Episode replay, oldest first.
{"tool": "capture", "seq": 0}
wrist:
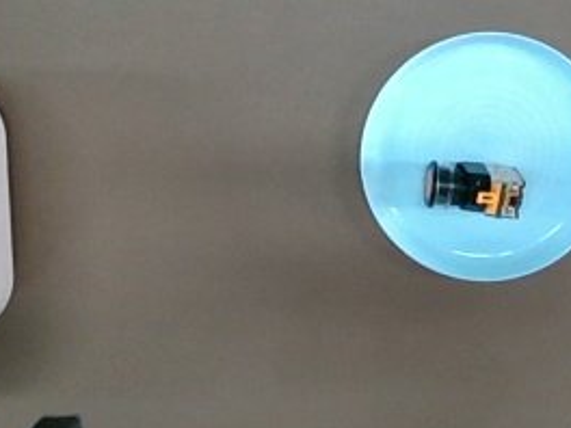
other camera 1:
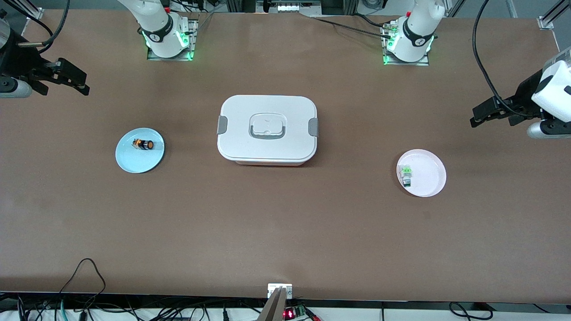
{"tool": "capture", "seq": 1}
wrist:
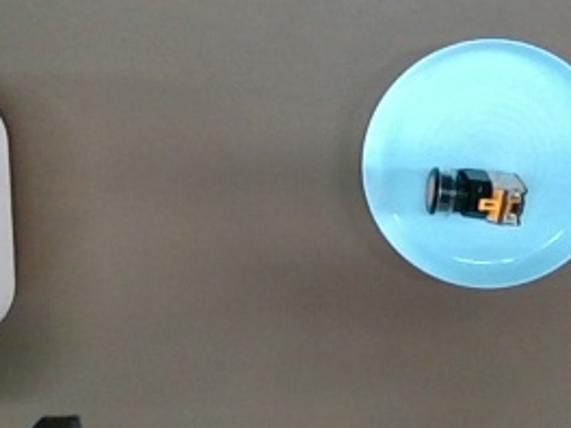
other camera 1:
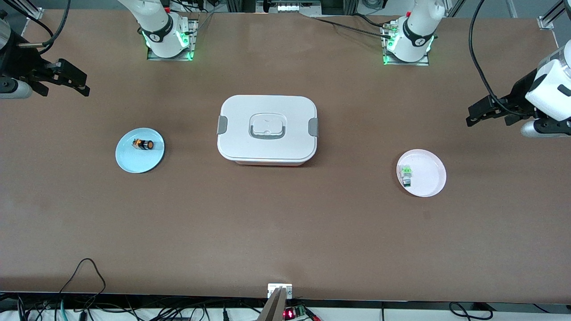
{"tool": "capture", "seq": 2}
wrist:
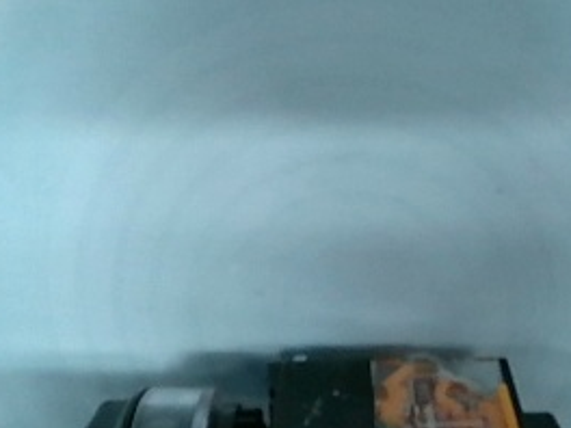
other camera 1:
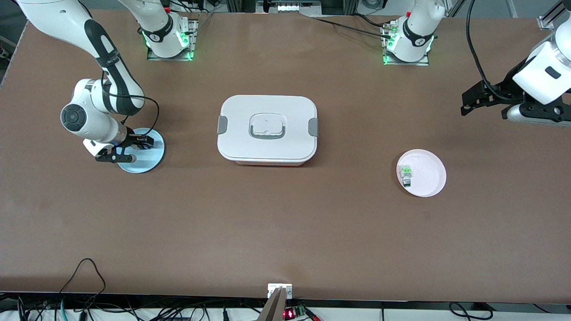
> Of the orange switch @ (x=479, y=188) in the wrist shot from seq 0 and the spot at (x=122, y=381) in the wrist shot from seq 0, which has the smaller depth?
the orange switch @ (x=479, y=188) in the wrist shot from seq 0
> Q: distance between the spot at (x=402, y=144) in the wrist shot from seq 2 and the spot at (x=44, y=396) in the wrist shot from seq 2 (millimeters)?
84 mm
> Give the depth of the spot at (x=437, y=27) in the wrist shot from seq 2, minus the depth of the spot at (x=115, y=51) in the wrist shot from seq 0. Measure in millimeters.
-492 mm
